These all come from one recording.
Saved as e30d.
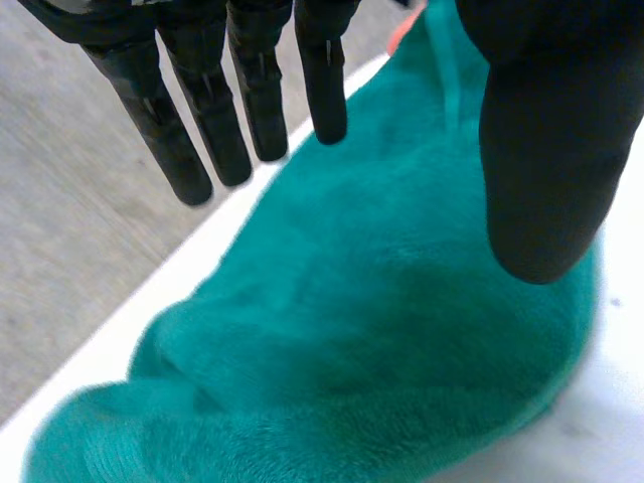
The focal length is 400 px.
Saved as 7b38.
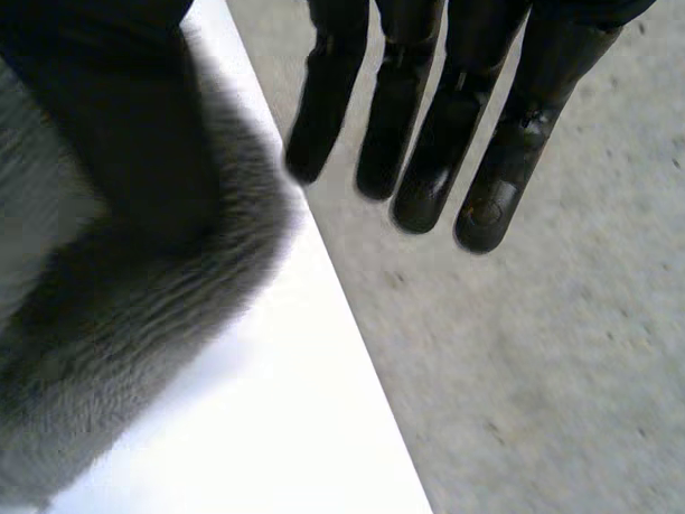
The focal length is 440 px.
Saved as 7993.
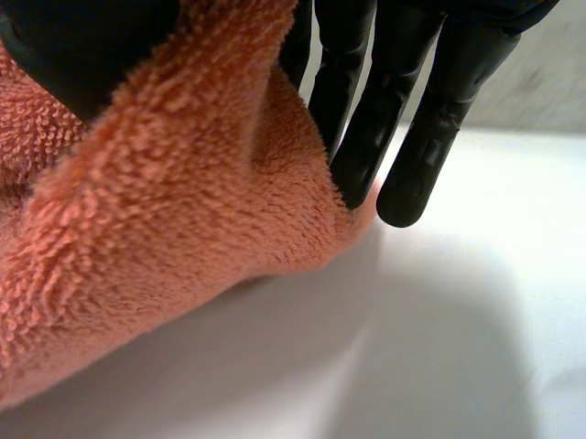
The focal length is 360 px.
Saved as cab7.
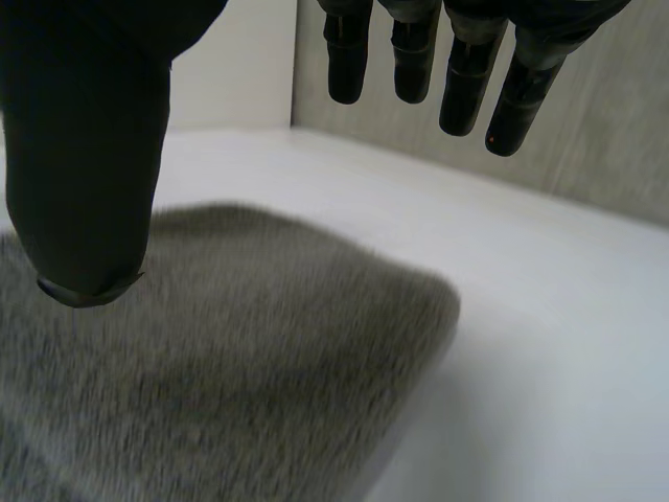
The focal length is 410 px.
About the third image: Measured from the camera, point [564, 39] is 480mm away.
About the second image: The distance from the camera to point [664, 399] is 444mm.
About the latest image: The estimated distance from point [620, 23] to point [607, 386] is 502mm.
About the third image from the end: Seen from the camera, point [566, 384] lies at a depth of 479mm.
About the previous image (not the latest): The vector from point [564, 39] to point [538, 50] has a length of 29mm.
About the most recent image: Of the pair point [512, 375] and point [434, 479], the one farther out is point [512, 375].
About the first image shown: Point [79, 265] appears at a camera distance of 631mm.
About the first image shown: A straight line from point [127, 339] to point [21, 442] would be 165mm long.
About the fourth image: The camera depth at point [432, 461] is 186mm.
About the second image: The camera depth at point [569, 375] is 478mm.
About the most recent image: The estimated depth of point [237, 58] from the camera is 793mm.
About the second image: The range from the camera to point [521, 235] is 500mm.
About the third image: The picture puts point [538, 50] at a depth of 497mm.
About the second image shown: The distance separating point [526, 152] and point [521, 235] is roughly 413mm.
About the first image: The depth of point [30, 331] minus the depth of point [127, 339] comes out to 92mm.
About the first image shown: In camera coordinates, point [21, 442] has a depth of 473mm.
